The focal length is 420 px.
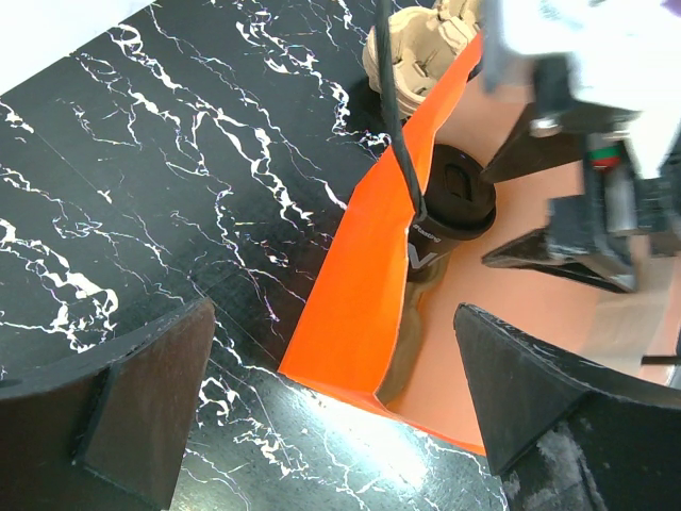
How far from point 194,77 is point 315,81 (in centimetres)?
13.0

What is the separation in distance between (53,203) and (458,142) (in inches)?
13.90

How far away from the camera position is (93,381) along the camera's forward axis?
7.6cm

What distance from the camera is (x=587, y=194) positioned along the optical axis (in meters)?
0.142

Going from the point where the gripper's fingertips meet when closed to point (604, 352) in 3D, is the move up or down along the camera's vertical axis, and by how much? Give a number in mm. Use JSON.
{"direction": "down", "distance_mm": 29}

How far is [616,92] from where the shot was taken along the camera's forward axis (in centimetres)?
10.0

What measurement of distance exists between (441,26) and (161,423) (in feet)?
1.562

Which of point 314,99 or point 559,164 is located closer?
point 559,164

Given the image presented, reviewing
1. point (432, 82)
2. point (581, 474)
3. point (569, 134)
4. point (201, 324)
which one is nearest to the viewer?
point (581, 474)

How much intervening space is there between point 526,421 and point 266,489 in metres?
0.329

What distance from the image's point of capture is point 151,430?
0.326 feet

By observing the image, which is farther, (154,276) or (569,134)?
(154,276)

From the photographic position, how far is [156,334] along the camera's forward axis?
0.104 m

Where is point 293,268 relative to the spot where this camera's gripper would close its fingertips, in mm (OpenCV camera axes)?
(-46, -10, 261)

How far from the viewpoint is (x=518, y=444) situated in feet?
0.326

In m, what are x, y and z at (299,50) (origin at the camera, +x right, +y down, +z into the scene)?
(-0.048, -0.238, 0.470)

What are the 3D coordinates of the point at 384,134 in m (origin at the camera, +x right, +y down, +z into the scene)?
(0.049, -0.142, 0.473)

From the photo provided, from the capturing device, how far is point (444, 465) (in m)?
0.404

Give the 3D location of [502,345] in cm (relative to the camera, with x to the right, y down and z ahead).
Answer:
(4.3, 2.3, 11.0)

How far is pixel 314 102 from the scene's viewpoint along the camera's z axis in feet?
1.507

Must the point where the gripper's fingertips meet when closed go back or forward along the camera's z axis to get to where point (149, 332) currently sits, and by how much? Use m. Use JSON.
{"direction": "back", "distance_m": 0.042}

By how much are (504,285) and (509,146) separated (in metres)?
0.120

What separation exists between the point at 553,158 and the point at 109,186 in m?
0.368

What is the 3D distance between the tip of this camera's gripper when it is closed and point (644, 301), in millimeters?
158

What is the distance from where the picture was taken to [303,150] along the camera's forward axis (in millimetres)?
443

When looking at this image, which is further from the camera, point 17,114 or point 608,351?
point 17,114

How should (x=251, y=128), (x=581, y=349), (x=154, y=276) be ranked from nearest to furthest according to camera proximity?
1. (x=581, y=349)
2. (x=154, y=276)
3. (x=251, y=128)
